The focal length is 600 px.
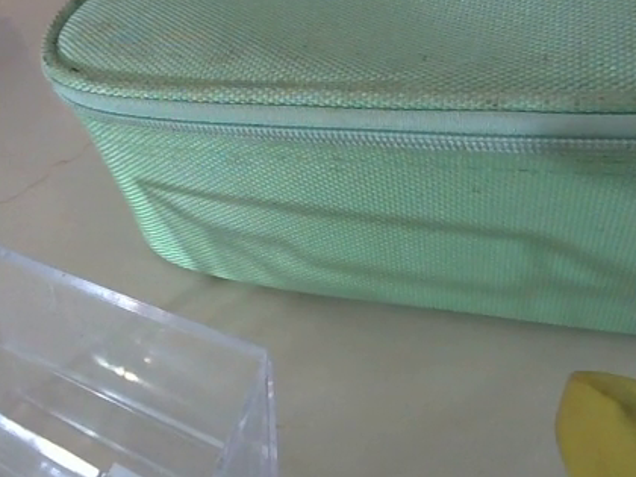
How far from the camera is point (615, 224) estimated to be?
14.9cm

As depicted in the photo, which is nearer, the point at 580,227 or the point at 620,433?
the point at 620,433

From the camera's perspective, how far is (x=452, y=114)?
0.135 metres

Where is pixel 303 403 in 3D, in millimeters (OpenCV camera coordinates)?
(-5, 50, 187)

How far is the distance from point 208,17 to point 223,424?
0.400 ft

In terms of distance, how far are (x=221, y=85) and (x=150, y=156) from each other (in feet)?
0.116

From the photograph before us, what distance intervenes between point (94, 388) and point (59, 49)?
0.111 meters

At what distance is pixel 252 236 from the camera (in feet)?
0.619

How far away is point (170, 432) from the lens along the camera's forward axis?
185mm

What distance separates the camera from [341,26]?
6.33 inches

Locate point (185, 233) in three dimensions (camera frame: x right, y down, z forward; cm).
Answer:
(-4.5, -0.2, 20.1)

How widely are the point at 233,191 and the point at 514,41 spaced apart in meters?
0.084

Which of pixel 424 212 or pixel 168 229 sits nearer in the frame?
pixel 424 212

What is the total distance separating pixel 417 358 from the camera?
191 mm

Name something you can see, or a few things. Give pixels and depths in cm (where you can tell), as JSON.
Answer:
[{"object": "mint-green zip pouch", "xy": [424, 99], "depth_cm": 13.7}, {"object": "clear plastic box", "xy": [76, 432]}]

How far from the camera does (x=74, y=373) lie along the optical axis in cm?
19.6

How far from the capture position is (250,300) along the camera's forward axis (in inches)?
8.35
